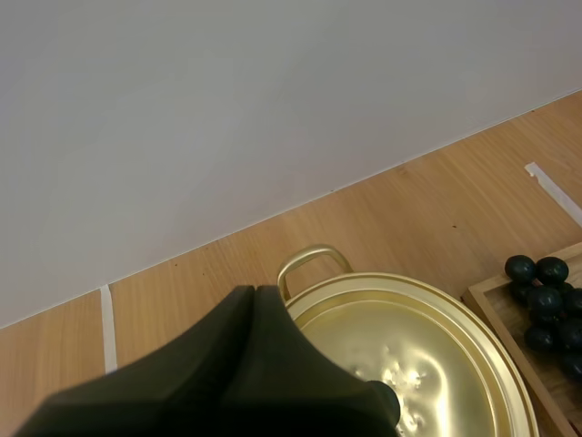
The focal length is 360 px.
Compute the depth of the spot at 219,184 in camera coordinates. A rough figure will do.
0.31 meters
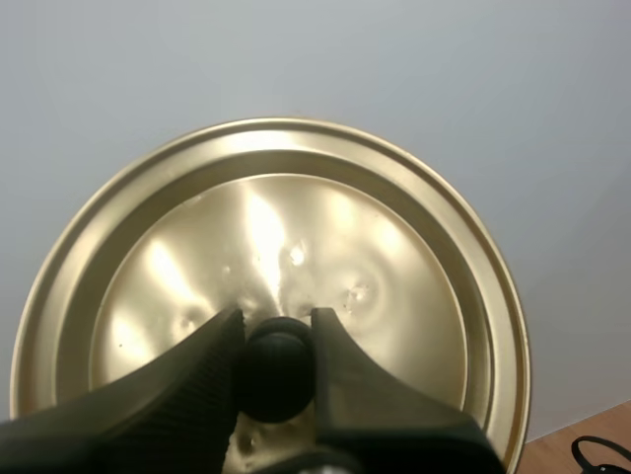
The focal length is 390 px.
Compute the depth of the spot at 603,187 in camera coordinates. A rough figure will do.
0.42 meters
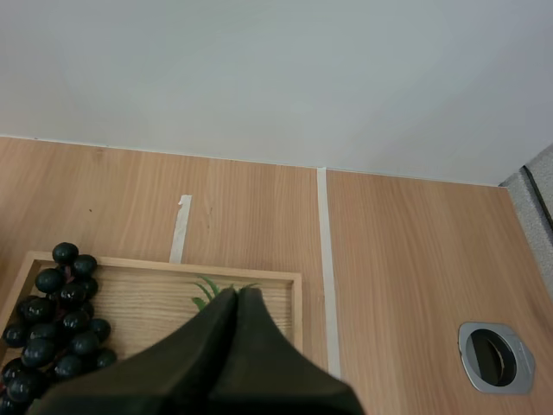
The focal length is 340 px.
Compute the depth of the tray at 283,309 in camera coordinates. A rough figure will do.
0.34 meters
